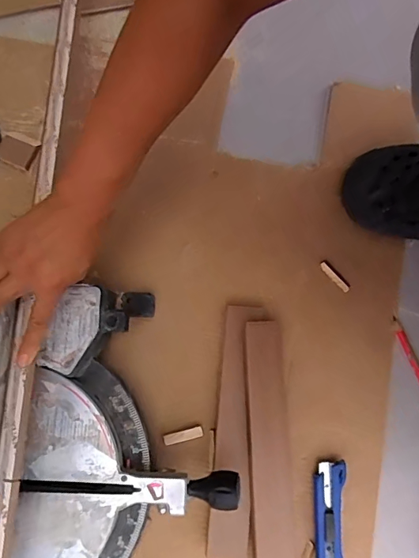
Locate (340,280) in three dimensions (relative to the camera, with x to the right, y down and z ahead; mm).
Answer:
(175, 2, 594)

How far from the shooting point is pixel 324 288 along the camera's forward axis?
59.3 centimetres

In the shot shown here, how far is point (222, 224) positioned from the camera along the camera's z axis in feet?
1.990

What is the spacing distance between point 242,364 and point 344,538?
0.236 m

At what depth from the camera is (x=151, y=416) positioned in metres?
0.569

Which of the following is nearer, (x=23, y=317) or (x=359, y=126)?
(x=23, y=317)

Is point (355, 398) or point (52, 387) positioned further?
point (355, 398)

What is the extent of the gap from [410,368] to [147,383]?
1.122ft

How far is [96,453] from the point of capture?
49.0cm

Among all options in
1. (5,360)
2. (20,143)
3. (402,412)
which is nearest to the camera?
(5,360)

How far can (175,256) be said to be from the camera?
0.599 meters

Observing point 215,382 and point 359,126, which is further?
point 359,126

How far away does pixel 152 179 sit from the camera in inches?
24.60

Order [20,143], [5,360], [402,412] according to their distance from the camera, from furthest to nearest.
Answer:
[20,143] > [402,412] > [5,360]

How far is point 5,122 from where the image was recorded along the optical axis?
0.653m

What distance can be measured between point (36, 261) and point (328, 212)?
14.89 inches

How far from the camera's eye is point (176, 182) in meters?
0.628

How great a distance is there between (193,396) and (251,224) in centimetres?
24.1

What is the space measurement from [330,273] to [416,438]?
0.759 feet

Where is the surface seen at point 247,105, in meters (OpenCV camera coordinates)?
(0.053, -0.241, 0.618)

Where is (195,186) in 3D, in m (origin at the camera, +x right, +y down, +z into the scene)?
(-0.020, -0.130, 0.628)

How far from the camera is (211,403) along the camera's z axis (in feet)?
1.886

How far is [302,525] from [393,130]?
544 millimetres
